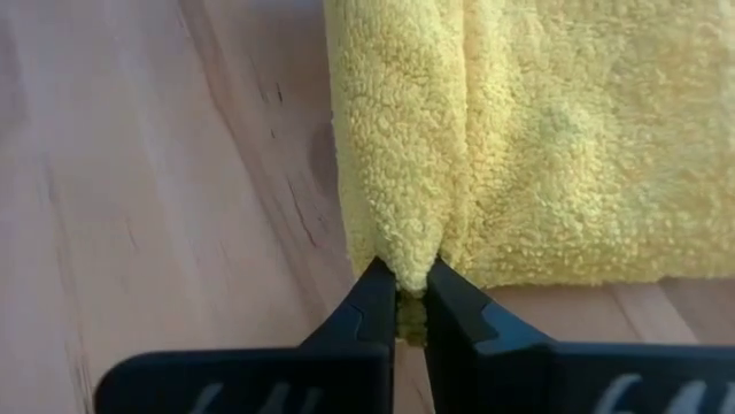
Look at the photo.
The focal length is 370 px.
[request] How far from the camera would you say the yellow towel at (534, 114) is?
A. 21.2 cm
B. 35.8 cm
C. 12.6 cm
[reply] C.
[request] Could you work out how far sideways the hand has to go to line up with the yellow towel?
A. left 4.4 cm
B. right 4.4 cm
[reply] B.
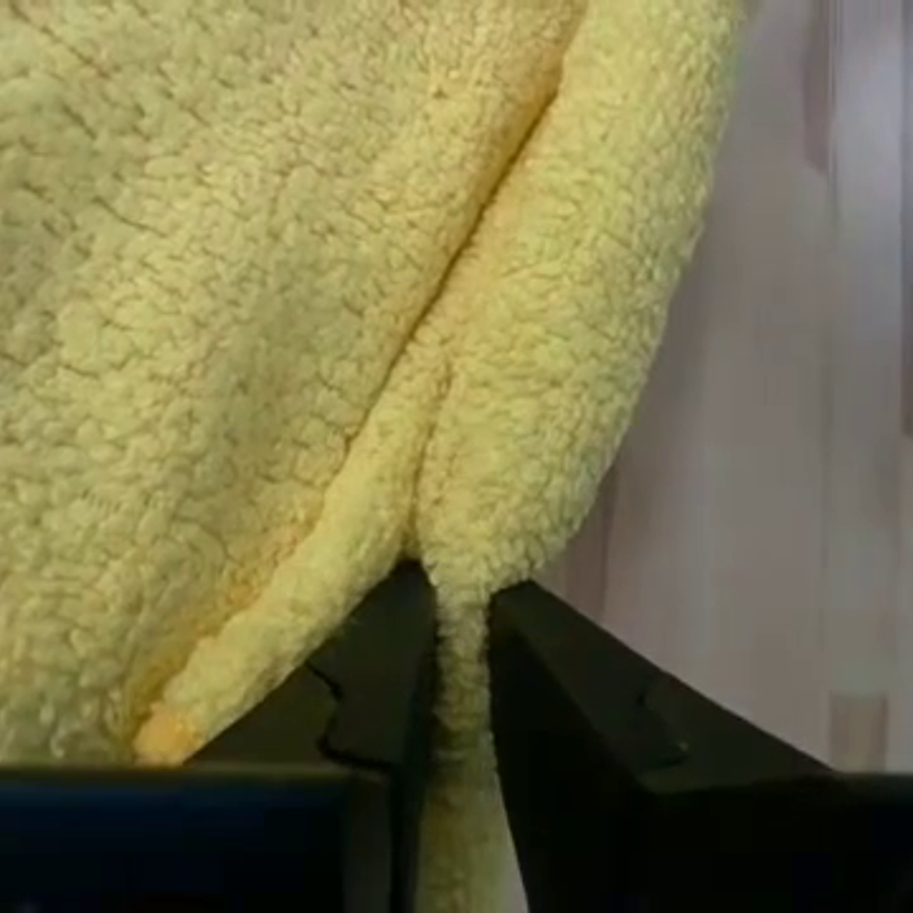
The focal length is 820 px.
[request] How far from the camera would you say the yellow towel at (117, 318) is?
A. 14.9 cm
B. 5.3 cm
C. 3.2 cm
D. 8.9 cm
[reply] D.
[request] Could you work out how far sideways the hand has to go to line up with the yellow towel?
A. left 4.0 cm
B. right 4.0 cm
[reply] A.
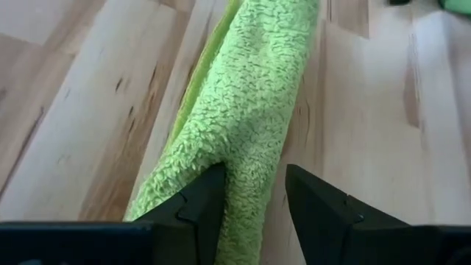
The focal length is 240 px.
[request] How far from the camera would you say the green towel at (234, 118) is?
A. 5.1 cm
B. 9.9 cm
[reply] B.
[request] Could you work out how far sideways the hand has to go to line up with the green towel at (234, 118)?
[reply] left 1.1 cm
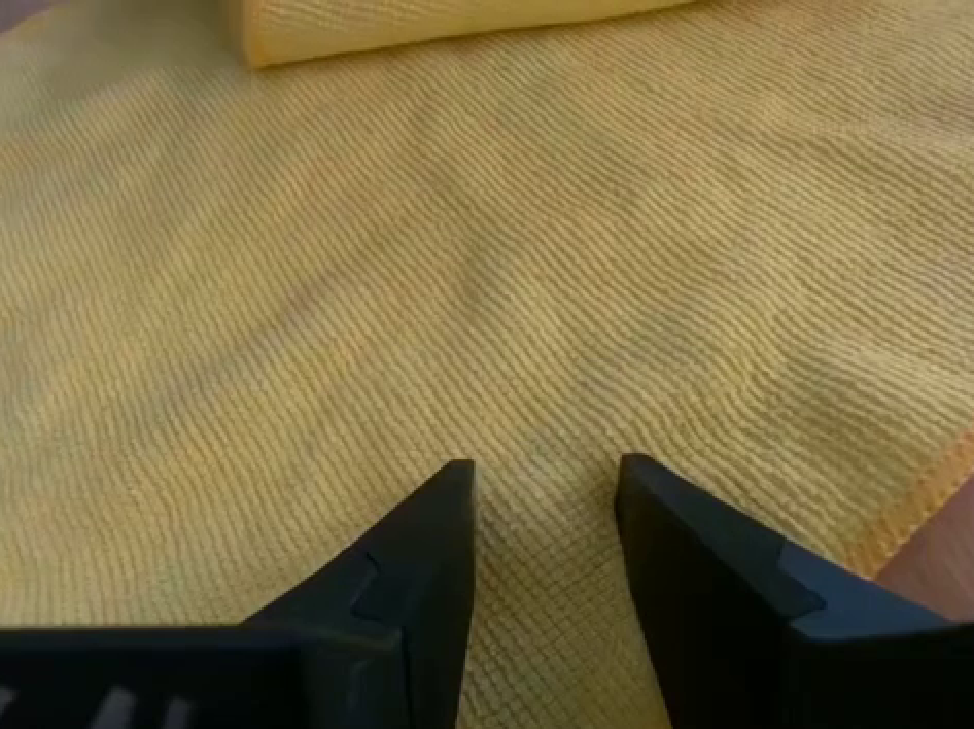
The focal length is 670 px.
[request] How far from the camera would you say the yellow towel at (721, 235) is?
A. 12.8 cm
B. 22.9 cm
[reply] A.
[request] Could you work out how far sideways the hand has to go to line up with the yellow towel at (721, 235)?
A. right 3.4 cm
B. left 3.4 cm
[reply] A.
